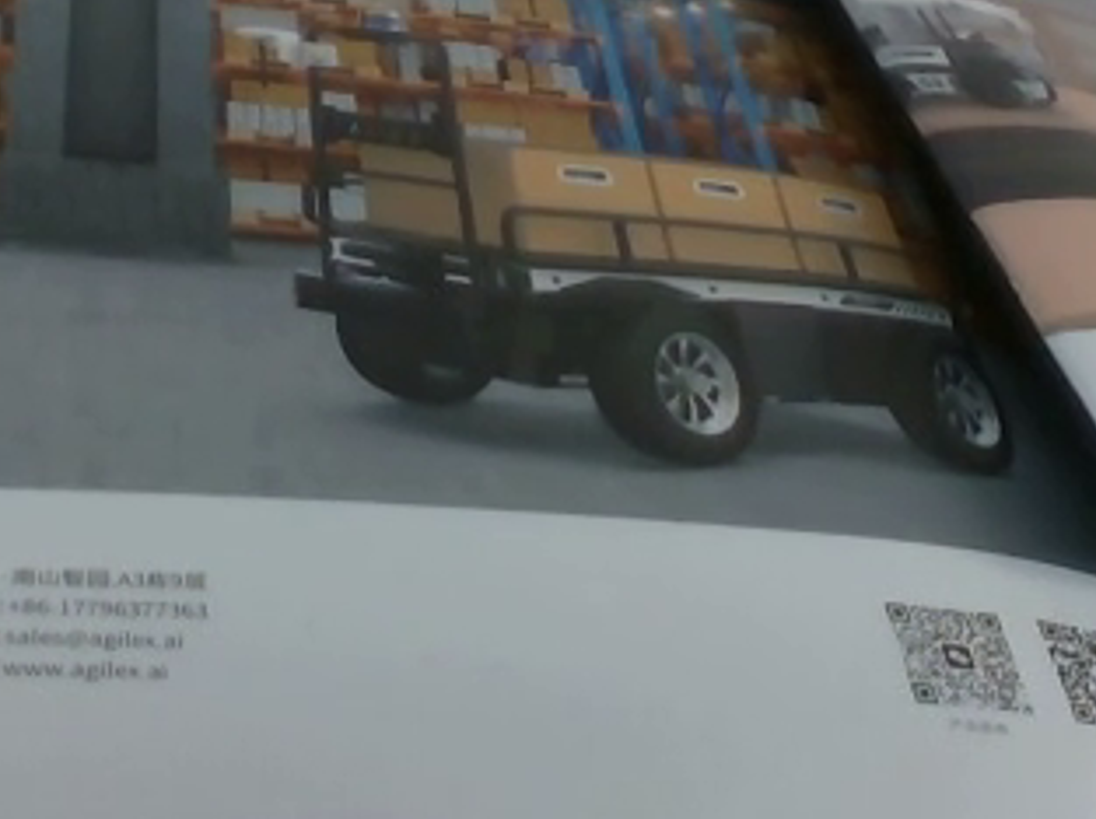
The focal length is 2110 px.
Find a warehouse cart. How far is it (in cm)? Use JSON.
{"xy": [463, 285], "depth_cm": 34.6}
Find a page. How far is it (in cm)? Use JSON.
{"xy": [425, 414], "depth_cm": 32.1}
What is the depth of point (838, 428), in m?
0.340
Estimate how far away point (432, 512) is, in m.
0.306
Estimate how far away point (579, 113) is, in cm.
39.1
